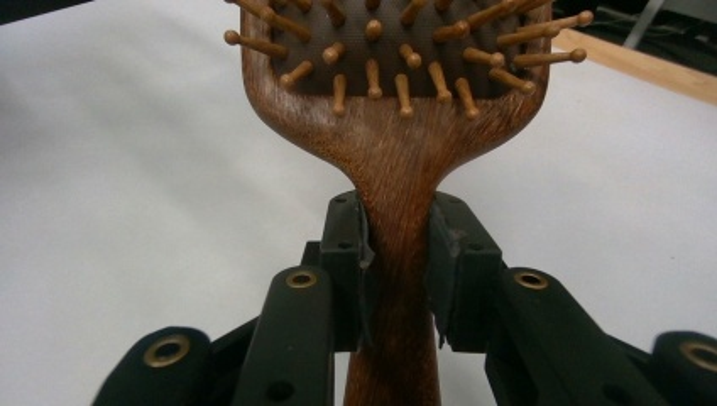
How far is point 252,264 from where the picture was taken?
21.0 centimetres

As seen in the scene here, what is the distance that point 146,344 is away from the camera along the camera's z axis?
2.25 inches

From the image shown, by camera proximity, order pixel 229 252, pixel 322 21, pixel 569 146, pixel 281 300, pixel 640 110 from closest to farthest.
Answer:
1. pixel 281 300
2. pixel 322 21
3. pixel 229 252
4. pixel 569 146
5. pixel 640 110

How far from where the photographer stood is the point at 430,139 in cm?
8.3

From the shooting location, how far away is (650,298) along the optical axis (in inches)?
7.73

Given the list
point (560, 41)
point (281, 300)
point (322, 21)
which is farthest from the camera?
point (560, 41)

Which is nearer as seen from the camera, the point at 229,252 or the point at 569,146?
the point at 229,252

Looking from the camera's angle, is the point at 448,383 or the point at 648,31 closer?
the point at 448,383

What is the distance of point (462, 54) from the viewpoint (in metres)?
0.083

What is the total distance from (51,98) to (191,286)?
9.47 inches

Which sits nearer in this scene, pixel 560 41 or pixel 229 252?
pixel 229 252

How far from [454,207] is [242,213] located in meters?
0.176

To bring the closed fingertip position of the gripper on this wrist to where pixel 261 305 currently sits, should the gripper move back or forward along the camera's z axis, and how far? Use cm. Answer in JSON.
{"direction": "forward", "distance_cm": 8.2}

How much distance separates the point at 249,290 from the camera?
0.655 feet

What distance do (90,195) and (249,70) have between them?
22.1 centimetres

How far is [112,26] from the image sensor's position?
0.390 m

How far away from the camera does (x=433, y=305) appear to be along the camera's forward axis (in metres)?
0.081

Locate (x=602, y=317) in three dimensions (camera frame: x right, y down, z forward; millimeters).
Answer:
(128, 60, 190)

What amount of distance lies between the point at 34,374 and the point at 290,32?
0.203m

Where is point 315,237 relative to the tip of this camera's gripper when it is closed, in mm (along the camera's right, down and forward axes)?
(-34, 15, 109)

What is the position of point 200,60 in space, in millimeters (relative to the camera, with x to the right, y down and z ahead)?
(-150, -136, 348)

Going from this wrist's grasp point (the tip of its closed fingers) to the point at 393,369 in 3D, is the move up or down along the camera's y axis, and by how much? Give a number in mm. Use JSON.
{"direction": "down", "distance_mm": 30}

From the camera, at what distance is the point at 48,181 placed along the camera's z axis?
24.9 cm

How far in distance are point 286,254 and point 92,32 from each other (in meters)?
0.354

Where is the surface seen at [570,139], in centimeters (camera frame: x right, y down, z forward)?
(16.2, -4.8, 27.9)

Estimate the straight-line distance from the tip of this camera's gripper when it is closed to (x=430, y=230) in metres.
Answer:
0.029

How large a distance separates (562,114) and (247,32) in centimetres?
29.1
